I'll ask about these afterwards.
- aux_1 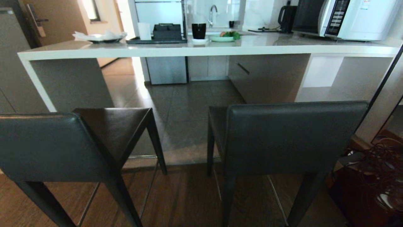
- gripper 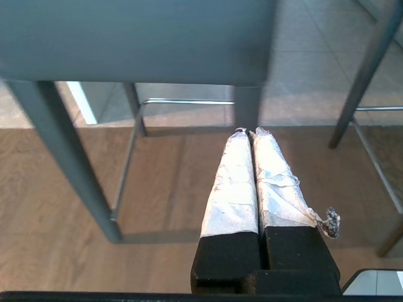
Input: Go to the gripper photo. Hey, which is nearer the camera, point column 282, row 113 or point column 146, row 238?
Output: point column 146, row 238
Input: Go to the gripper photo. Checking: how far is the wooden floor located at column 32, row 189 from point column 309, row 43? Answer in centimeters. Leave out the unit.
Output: 145.1
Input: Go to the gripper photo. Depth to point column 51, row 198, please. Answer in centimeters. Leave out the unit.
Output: 87.7
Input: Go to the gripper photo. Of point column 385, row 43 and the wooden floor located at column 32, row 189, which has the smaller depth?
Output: point column 385, row 43
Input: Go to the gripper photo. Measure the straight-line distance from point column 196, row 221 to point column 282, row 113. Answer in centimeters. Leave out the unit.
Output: 57.3
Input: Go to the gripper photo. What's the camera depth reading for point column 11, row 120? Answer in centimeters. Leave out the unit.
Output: 112.6
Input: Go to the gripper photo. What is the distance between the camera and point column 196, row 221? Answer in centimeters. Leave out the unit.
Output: 80.1
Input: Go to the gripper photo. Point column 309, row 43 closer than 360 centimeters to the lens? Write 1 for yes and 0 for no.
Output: 1
